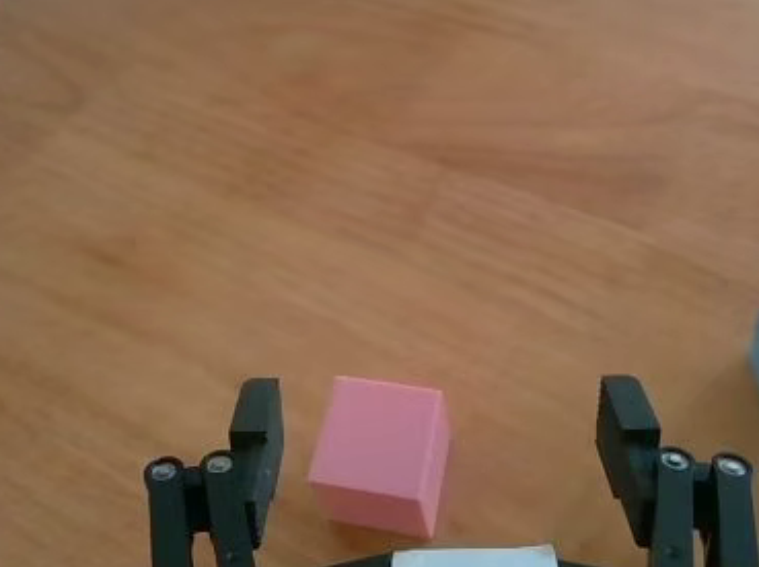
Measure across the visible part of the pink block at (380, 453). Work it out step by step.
True size ≈ 4.0 cm
Edges: (367, 526), (394, 383)
Size in the image = √((394 - 367)² + (526 - 383)²) = 146 px
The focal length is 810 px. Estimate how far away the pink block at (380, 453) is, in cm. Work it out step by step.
Depth = focal length · true size / size in the image = 810 · 4.0 / 146 = 22.2 cm
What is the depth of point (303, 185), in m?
0.310
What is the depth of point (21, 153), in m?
0.344
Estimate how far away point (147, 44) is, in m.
0.381
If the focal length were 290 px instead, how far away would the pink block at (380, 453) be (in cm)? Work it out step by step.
Depth = focal length · true size / size in the image = 290 · 4.0 / 146 = 7.9 cm
